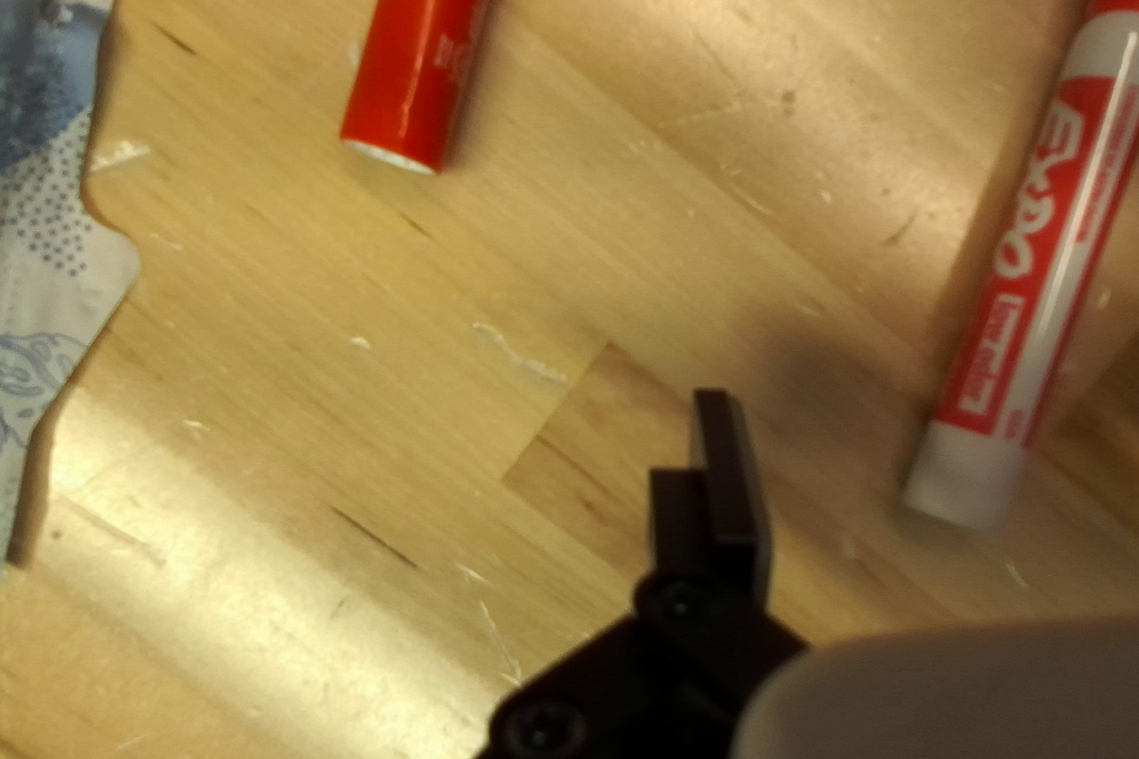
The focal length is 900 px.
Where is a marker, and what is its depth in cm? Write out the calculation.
Position in the image: (1049, 255)
Edges: (1001, 236), (1094, 271)
Span in pixels = √((1094 - 1001)² + (271 - 236)²) = 99 px
True span ≈ 1.7 cm
Depth = focal length · true span / span in pixels = 900 · 1.7 / 99 = 15.5 cm
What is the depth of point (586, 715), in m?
0.094
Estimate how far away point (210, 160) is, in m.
0.167
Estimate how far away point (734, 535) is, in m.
0.108
